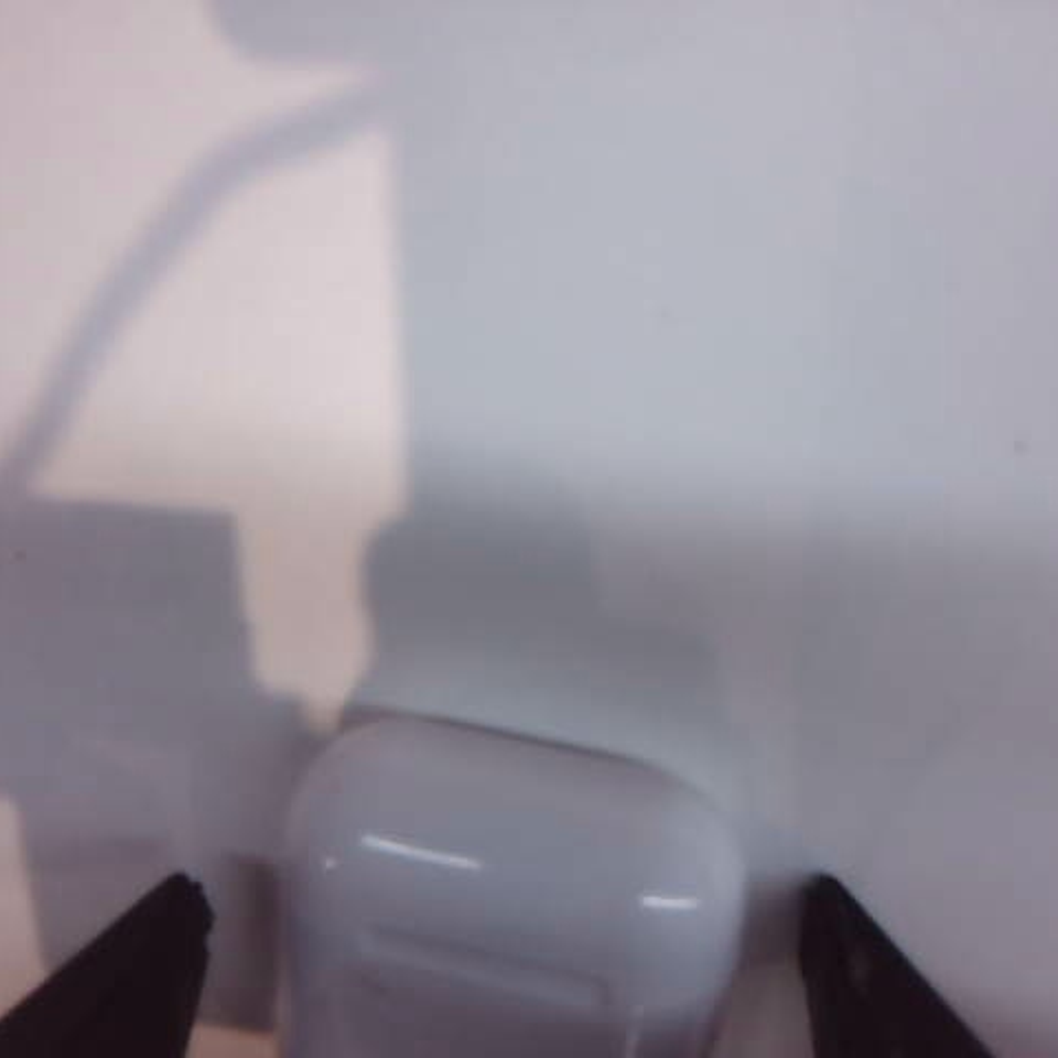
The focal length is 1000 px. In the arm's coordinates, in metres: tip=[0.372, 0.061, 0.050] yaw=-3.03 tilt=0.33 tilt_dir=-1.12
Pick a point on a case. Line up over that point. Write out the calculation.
Case: at (514, 904)
Going straight down, the gripper lands at: (509, 915)
Offset right in the image ≈ 0.003 m
Offset up in the image ≈ 0.006 m
Image right, in the arm's axes = (cos(yaw), sin(yaw)) = (cos(-3.03), sin(-3.03)) = (-0.994, -0.111)
Image up, in the arm's axes = (-sin(yaw), cos(yaw)) = (0.111, -0.994)
Move = offset right · image right + offset up · image up = 0.003 · (-0.994, -0.111) + 0.006 · (0.111, -0.994) = (-0.002, -0.006) m
Goal = tip + move = (0.372, 0.061) + (-0.002, -0.006) = (0.370, 0.055) m
Distance to move = √((-0.002)² + (-0.006)²) = 0.006 m
Lined up to begin with (within 0.02 m)? 0.006 < 0.02, so yes
